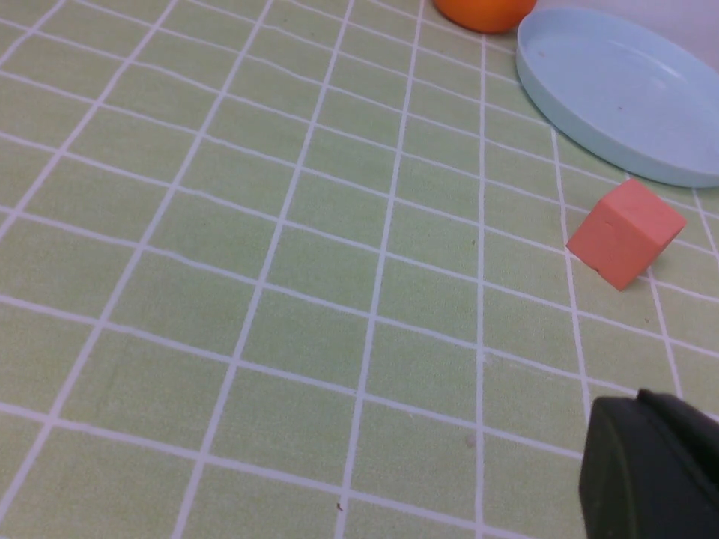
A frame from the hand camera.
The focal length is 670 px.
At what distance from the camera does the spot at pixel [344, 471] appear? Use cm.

21.9

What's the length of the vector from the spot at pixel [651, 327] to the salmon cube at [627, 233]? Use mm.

45

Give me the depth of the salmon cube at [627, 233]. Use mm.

310

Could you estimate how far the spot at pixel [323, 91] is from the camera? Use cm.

36.1

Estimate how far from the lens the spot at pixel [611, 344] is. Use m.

0.296

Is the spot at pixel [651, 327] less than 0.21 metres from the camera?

no

